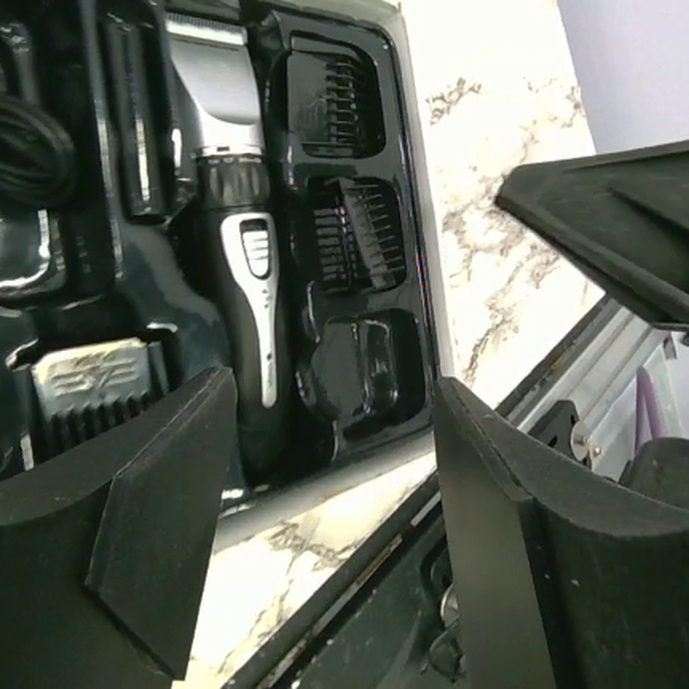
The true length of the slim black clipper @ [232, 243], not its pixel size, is 0.177 m.
